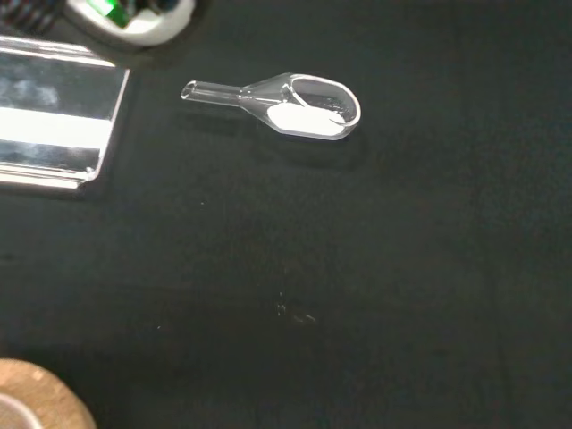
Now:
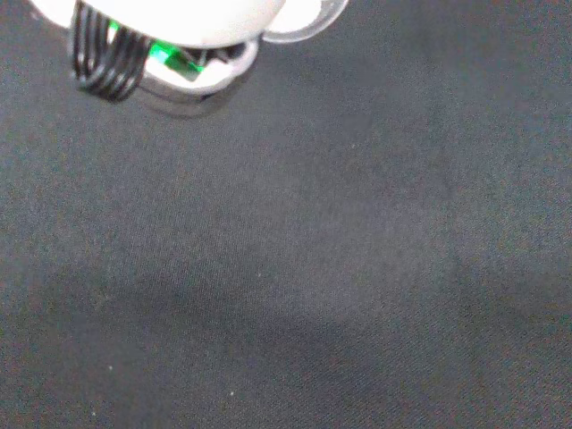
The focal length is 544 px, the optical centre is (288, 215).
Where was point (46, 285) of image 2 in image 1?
[241, 223]
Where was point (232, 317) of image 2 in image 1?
[348, 246]
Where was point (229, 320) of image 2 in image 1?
[346, 248]
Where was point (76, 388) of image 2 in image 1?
[267, 280]
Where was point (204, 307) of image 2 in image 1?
[331, 240]
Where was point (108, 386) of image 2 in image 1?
[284, 280]
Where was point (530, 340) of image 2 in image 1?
[522, 266]
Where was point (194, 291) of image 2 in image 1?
[324, 231]
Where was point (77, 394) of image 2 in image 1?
[268, 284]
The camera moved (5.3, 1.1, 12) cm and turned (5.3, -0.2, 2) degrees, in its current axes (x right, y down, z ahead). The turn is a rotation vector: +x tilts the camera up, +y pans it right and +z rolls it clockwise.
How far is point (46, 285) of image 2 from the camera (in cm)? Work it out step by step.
Same point in image 1: (241, 223)
Lens distortion: small
Corrected for the turn = (241, 223) rotated by (-5.3, 0.2, -2) degrees = (244, 275)
Parallax in x = 244 − 46 = 198 px
Pixels from centre = 244 − 288 = -44 px
Depth = (focal length × move right − pixels from centre × move ahead) ÷ parallax = (544 × 5.3 − (-44) × 12) ÷ 198 = (2883.2 − (-528)) ÷ 198 = 3411.2 ÷ 198 = 17.2 cm
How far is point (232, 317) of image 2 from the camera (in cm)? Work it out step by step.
Same point in image 1: (348, 246)
Lens distortion: small
Corrected for the turn = (348, 246) rotated by (-5.3, 0.2, -2) degrees = (352, 295)
Parallax in x = 352 − 232 = 120 px
Pixels from centre = 352 − 288 = 64 px
Depth = (focal length × move right − pixels from centre × move ahead) ÷ parallax = (544 × 5.3 − 64 × 12) ÷ 120 = (2883.2 − 768) ÷ 120 = 2115.2 ÷ 120 = 17.6 cm
